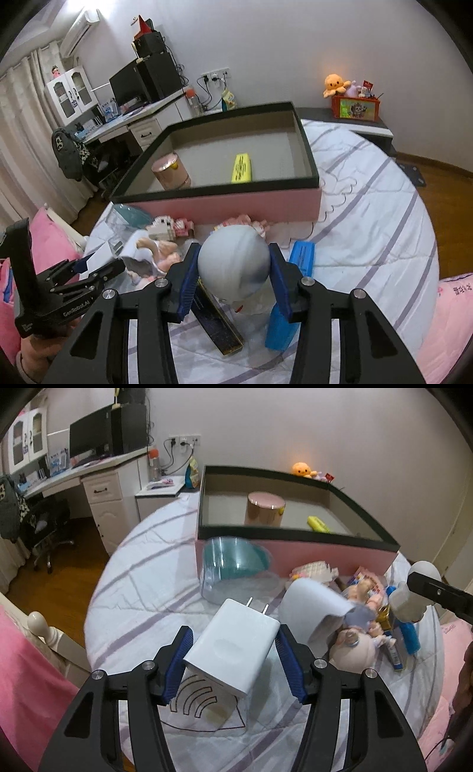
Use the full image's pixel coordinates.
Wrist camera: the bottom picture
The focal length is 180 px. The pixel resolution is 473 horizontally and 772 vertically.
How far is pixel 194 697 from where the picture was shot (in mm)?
102

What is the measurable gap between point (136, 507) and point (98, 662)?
123.7cm

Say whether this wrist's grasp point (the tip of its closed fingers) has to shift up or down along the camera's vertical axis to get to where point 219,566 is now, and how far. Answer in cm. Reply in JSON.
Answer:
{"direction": "up", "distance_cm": 4.6}

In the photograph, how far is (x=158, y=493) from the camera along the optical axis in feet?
3.267

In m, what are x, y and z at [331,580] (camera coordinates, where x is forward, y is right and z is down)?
(0.150, 0.090, -0.002)

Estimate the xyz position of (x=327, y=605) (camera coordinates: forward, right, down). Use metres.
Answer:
(0.112, 0.065, 0.016)

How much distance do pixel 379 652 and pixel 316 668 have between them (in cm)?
13.2

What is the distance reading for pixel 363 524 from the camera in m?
0.250

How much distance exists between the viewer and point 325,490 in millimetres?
335

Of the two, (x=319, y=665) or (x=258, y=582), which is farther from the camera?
(x=258, y=582)

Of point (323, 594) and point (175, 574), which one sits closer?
point (323, 594)

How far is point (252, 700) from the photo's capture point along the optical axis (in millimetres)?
105

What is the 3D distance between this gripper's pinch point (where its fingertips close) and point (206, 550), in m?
0.064

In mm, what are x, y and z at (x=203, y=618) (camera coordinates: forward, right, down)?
(147, -24, 30)

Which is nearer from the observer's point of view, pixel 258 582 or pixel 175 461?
pixel 258 582

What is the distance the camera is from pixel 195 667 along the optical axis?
87mm

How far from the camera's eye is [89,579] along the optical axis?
1.018 m

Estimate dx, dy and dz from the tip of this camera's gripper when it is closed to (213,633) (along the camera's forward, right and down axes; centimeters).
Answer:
(-3.1, -1.0, -0.6)

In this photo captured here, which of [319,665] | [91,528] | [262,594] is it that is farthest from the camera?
[91,528]

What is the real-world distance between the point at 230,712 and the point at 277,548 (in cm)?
13.9

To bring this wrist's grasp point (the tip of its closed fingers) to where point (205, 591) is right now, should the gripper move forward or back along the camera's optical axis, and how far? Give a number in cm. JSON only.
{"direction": "forward", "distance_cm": 3.5}

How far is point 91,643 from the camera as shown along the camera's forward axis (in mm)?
120

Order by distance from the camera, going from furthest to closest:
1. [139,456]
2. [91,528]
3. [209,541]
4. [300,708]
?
[91,528]
[139,456]
[209,541]
[300,708]

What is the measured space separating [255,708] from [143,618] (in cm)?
11.2

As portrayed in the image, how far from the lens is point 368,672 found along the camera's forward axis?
61 mm

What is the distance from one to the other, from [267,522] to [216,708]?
7.31 inches

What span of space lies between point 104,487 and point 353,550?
119.7 centimetres
